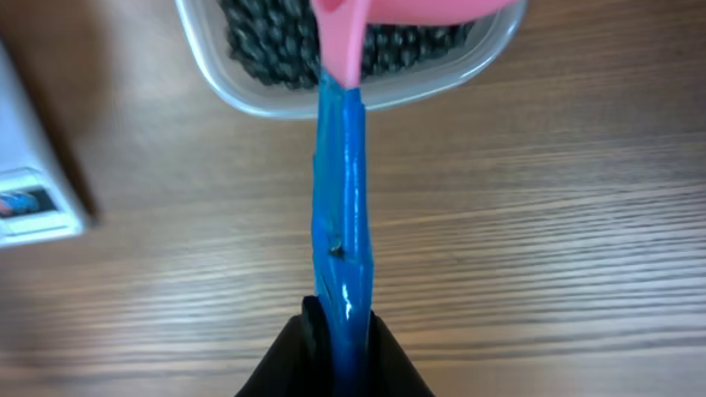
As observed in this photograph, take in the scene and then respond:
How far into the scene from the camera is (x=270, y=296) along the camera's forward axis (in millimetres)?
337

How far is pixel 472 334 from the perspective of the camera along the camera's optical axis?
33.2cm

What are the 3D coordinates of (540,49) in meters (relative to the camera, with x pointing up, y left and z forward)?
(0.093, -0.117, 0.243)

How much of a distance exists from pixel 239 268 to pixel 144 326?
0.414 ft

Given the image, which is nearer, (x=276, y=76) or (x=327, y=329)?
(x=327, y=329)

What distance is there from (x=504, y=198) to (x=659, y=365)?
20.0 centimetres

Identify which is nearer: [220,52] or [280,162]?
[220,52]

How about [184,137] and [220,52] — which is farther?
[184,137]

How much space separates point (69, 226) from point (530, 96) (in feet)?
1.187

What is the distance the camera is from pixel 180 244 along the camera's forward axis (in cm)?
32.4

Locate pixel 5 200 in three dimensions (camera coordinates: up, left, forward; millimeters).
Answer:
(-2, 280, 300)

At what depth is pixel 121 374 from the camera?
15.49 inches

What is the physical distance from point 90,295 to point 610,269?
44.5cm

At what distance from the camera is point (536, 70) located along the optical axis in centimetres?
24.8

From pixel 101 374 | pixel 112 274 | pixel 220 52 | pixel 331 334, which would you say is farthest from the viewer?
pixel 101 374

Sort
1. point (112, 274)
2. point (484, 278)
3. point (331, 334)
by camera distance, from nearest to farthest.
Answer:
point (331, 334) → point (484, 278) → point (112, 274)

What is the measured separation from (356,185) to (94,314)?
0.400 m

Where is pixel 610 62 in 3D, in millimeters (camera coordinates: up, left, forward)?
(84, -159, 243)

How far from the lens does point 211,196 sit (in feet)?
0.997

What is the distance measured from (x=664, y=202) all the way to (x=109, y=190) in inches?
16.36

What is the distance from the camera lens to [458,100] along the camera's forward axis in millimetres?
260

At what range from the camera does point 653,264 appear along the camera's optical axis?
29.2 cm

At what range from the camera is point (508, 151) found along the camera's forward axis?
0.885 ft
